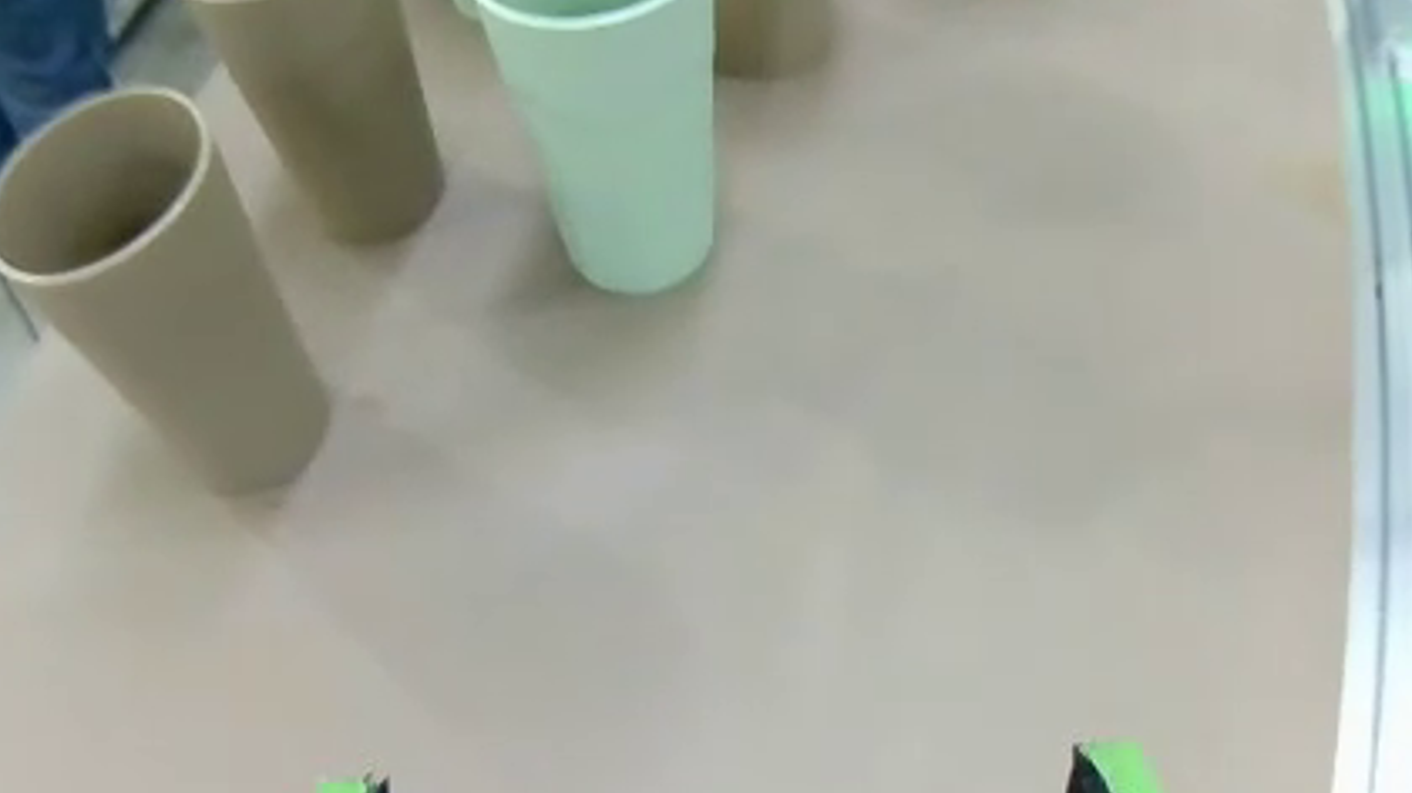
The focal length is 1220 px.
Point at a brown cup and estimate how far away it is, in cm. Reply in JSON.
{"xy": [317, 72], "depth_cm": 46.2}
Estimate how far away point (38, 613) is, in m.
0.483
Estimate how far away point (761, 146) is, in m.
0.564
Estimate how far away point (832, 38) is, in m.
0.597
